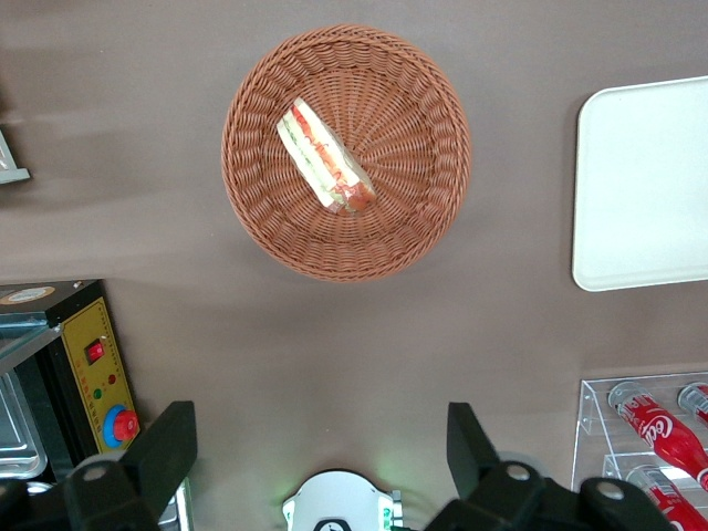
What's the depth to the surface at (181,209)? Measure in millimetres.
Depth: 580 mm.
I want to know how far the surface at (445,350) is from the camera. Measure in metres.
Approximately 0.643 m.
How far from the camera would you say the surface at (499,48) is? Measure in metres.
I'd say 0.513 m.
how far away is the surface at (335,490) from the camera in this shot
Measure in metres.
Roughly 0.668 m from the viewpoint.
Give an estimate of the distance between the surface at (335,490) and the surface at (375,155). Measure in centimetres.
It comes to 50.9 cm.
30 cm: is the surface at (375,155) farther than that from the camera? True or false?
True.
